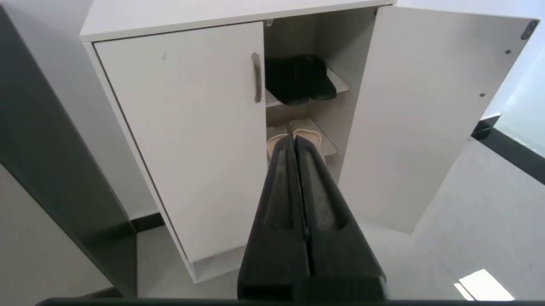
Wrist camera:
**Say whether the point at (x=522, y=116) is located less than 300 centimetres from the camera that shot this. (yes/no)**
Yes.

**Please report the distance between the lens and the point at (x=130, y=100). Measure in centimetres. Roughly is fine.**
43 centimetres.

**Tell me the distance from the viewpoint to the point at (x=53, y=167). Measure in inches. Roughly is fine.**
21 inches.

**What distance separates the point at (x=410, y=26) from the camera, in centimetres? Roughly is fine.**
48 centimetres.

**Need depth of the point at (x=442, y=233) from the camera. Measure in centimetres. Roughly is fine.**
97 centimetres.

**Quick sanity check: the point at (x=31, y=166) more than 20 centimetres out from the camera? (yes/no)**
Yes.

